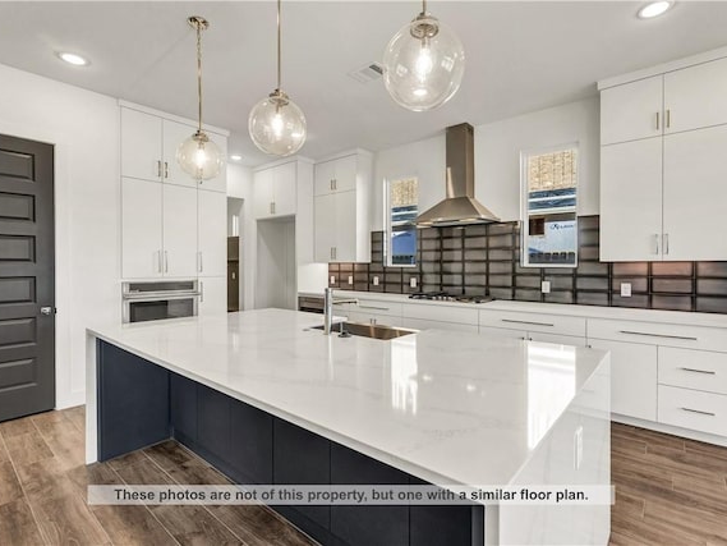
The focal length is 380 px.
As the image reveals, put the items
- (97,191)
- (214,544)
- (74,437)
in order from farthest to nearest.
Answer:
1. (97,191)
2. (74,437)
3. (214,544)

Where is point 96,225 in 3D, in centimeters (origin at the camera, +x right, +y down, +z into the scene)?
(-235, -42, 328)

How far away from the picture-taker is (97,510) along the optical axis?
72.8 inches

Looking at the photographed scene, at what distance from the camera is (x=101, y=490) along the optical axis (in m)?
2.02

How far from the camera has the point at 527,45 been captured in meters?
2.62

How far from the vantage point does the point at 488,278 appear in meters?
4.17

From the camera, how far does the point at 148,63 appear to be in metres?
2.77

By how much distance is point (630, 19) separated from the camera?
2.36 meters

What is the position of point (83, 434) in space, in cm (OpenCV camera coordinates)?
(-202, 116, 268)

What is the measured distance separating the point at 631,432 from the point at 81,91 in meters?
5.21

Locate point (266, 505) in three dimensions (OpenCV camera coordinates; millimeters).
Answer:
(-490, 1169, 1908)

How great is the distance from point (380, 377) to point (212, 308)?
330 cm

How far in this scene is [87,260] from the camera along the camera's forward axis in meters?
3.23

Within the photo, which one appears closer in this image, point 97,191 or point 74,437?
point 74,437

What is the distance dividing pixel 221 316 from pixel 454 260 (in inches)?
106

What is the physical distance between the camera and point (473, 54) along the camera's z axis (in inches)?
107

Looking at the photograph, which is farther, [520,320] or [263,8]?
[520,320]

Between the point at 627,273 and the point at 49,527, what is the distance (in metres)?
4.24

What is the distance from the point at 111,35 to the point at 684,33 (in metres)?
3.67

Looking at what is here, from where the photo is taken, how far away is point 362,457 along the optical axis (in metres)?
1.46

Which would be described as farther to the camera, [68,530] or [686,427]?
[686,427]

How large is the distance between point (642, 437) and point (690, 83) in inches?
101

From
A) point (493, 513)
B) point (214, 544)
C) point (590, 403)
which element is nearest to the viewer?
point (493, 513)
